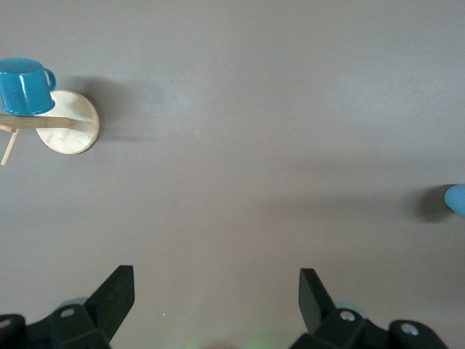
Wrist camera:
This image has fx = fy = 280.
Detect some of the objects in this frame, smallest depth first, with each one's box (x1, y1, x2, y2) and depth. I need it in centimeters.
blue mug: [0, 58, 56, 116]; 42.9 cm
wooden mug rack: [0, 90, 100, 165]; 57.4 cm

